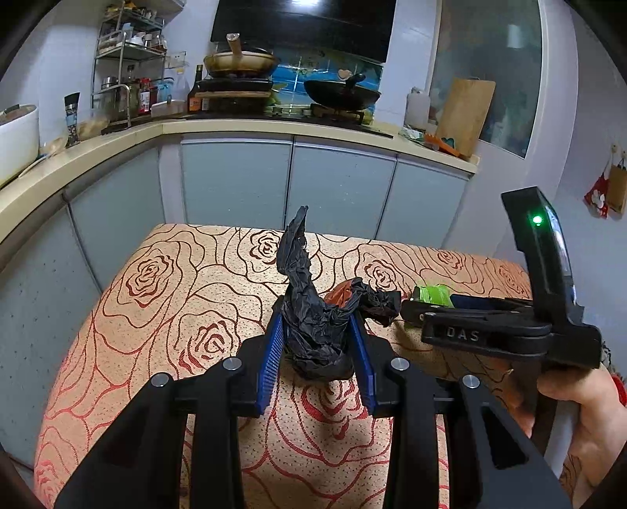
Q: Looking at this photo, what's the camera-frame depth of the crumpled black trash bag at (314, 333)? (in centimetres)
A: 10.6 cm
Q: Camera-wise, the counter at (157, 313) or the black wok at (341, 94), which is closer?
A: the counter
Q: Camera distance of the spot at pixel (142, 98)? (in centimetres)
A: 63.9 cm
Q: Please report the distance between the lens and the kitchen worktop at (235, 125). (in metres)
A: 0.618 m
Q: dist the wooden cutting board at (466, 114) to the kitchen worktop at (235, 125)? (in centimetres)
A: 93.4 cm
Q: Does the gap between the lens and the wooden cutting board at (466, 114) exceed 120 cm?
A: no
